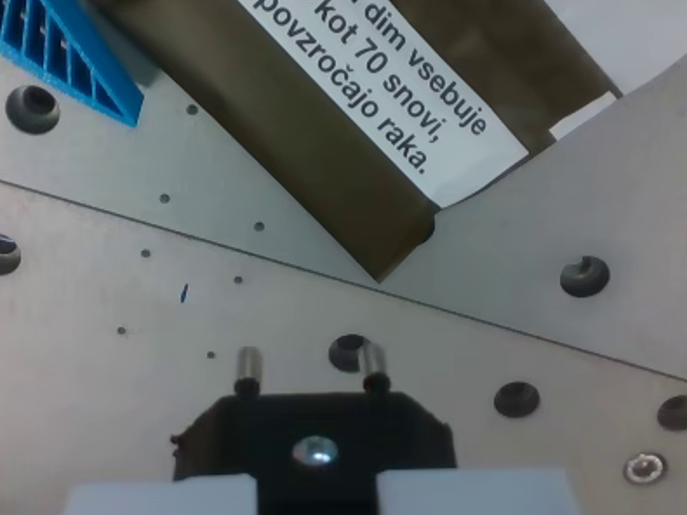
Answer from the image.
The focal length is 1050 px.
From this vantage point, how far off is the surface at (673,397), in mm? Around 426 mm.
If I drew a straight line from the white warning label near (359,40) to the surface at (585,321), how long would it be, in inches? Around 6 in.
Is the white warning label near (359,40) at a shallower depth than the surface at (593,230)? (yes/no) Yes.
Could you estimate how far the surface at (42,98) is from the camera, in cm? Around 36 cm.
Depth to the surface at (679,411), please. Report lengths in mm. Around 429 mm.
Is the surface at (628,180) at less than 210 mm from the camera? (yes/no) No.
